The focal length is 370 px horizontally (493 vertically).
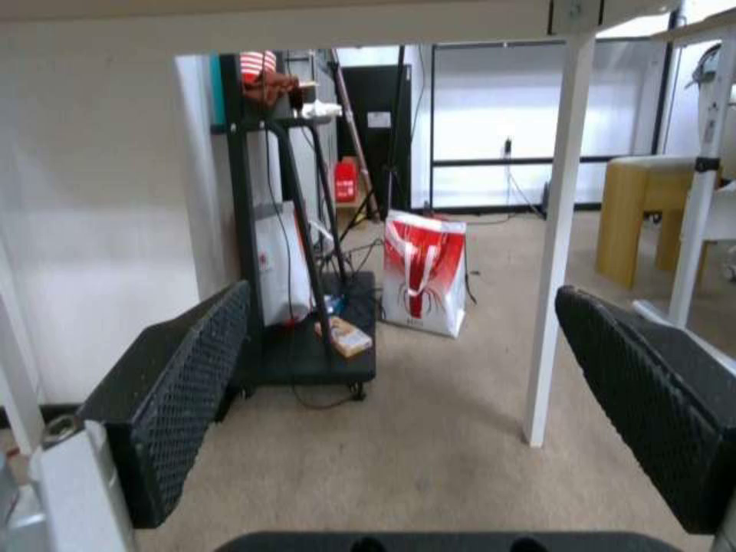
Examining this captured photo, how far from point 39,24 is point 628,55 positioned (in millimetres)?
3309

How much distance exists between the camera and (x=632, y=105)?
277.5 cm

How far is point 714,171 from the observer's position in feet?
3.64

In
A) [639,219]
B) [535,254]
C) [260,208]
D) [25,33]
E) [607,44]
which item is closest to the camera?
[25,33]

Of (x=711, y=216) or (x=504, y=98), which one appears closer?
(x=711, y=216)

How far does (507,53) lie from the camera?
105.26 inches

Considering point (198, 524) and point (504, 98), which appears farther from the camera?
point (504, 98)

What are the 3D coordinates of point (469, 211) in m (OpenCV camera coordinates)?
(0.788, -0.390, 2.962)

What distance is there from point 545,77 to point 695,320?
72.65 inches

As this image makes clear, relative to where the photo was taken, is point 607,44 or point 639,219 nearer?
point 639,219

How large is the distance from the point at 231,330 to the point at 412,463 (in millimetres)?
821

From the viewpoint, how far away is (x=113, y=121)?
2.624ft

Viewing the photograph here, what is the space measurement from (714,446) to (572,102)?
74.3 centimetres

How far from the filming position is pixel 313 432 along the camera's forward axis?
0.94m

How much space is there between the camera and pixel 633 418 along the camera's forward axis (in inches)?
3.48

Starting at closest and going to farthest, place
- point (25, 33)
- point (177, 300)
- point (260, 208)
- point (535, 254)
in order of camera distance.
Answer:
point (25, 33) < point (177, 300) < point (260, 208) < point (535, 254)

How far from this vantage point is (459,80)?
2.75 meters

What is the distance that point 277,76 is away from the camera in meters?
0.96

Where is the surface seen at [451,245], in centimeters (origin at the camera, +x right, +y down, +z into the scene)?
(27.5, -8.0, 126.0)

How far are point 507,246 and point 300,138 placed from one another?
128.8 centimetres

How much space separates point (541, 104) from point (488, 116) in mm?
398

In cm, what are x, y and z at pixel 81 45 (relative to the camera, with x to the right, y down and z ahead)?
(-50.9, -30.7, 64.9)

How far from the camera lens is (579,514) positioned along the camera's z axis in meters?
0.72
